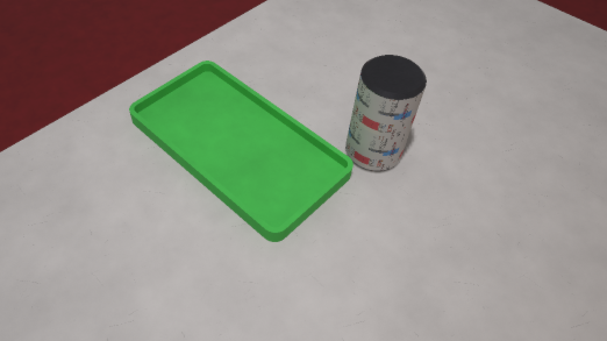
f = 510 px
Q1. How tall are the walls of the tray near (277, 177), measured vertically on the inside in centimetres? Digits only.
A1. 1.3

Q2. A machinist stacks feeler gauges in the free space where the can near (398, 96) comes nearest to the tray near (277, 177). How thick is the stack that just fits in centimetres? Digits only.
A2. 0.9

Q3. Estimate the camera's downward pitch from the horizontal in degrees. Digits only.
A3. 52

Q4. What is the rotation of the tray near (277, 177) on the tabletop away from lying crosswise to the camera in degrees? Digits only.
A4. 42

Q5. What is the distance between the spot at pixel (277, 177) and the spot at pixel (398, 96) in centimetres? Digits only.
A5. 16.2

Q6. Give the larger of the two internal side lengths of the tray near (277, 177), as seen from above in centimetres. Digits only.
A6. 24.2

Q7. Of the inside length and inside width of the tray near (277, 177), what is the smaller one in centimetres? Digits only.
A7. 12.2

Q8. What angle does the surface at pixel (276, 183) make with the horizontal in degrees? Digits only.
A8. 0

